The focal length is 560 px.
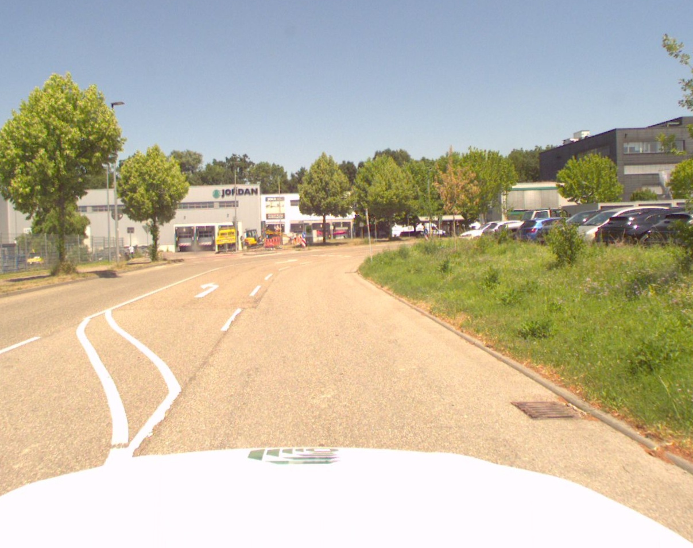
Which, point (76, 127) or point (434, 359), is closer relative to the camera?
point (434, 359)

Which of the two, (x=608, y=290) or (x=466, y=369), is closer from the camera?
(x=466, y=369)

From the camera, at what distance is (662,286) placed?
8964 millimetres

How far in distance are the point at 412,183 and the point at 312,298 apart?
5194 cm

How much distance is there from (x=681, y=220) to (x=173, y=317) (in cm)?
940

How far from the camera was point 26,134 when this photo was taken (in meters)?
18.0

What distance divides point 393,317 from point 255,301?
428 cm

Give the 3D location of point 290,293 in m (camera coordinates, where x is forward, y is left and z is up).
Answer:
(15.54, 1.66, -0.52)

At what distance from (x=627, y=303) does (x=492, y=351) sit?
9.33 feet

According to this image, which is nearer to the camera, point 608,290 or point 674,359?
point 674,359

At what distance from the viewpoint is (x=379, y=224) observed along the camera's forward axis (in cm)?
7666

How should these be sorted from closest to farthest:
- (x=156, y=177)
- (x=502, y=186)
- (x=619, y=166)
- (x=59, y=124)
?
(x=59, y=124)
(x=156, y=177)
(x=502, y=186)
(x=619, y=166)

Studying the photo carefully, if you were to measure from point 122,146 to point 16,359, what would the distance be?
50.1 ft

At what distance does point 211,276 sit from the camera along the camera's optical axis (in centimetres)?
2309

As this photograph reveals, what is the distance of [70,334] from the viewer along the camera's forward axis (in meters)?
8.81

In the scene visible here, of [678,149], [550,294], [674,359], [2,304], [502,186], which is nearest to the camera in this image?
[674,359]

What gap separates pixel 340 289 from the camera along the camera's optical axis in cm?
1651

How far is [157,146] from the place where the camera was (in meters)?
34.6

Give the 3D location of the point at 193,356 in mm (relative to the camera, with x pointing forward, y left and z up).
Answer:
(7193, 2040, -1061)

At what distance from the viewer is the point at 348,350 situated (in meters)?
7.67

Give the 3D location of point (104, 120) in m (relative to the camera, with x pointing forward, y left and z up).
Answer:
(19.22, 8.95, 5.54)

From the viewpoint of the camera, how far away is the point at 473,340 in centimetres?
833

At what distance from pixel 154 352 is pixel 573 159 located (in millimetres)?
65829
